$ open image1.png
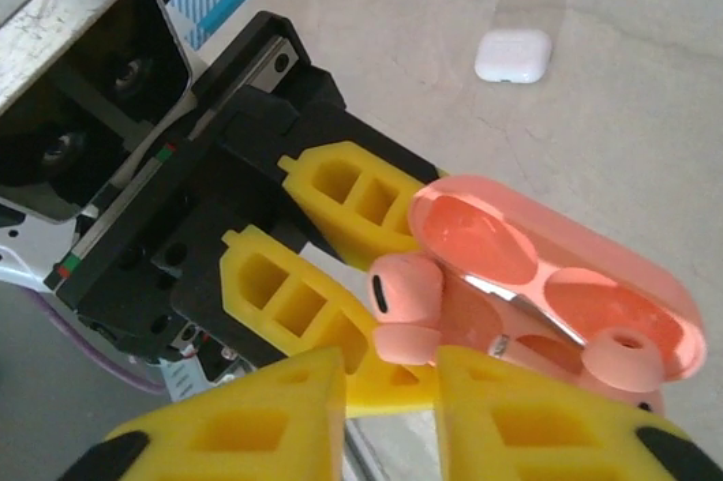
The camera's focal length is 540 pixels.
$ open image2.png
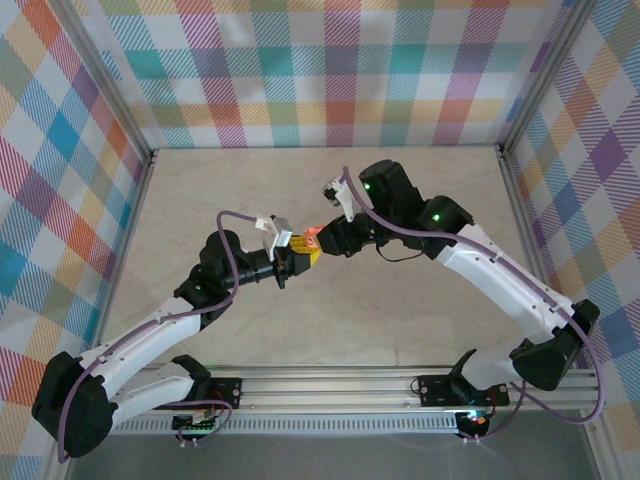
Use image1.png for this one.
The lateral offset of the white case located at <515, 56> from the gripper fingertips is 10.4 centimetres right.
